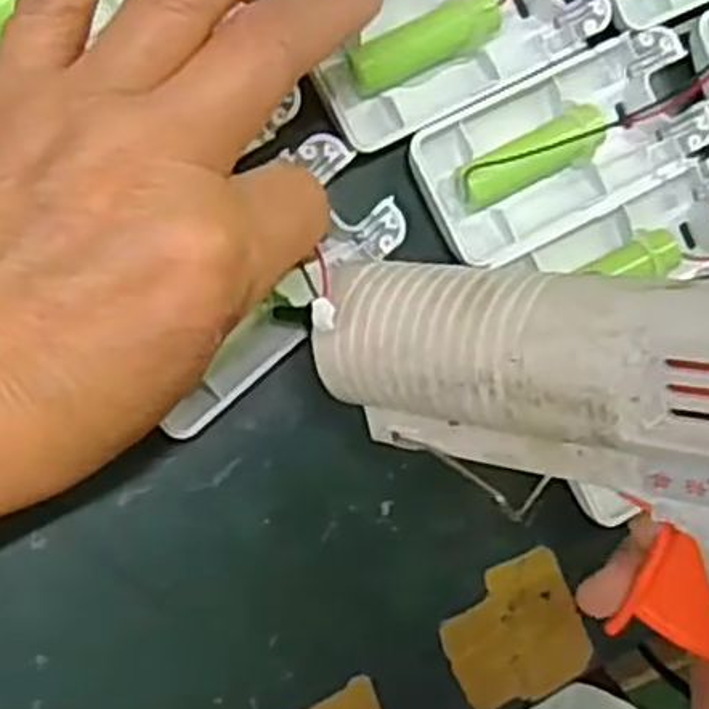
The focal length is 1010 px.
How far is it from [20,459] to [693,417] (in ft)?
0.479

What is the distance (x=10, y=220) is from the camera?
0.219 meters

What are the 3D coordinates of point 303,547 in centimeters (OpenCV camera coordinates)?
(-1.6, 6.0, 31.2)

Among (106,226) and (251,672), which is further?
(251,672)

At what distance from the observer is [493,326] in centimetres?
23.6

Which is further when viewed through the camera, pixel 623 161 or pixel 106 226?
pixel 623 161

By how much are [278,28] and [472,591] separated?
0.596 feet

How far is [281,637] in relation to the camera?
1.018ft

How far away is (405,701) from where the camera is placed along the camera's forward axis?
0.311 metres

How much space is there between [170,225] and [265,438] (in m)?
0.109

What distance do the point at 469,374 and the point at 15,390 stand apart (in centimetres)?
10.2

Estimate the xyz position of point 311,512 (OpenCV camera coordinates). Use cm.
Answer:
(-1.3, 5.0, 31.3)

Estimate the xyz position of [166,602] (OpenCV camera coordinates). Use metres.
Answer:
(-0.057, 0.076, 0.304)

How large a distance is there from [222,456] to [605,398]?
13.4 centimetres

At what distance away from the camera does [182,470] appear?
306mm

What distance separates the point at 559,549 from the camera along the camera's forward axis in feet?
1.058

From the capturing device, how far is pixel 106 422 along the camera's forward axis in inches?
8.89

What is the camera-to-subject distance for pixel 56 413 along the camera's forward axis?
0.217 m

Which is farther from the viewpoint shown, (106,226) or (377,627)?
(377,627)

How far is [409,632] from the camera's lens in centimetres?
31.3

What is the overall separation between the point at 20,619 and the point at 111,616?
2.6 centimetres
